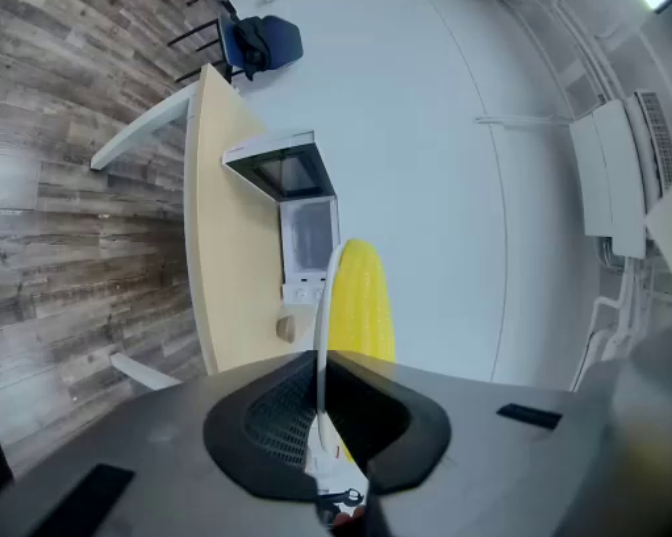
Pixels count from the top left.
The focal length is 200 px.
how far away is the surface at (195, 129) from the camera in this shot
It's about 0.300 metres away.
What's the camera's distance to the corn?
Maybe 0.123 metres.
What's the camera's distance to the surface at (379, 94)?
It's roughly 1.039 metres from the lens.
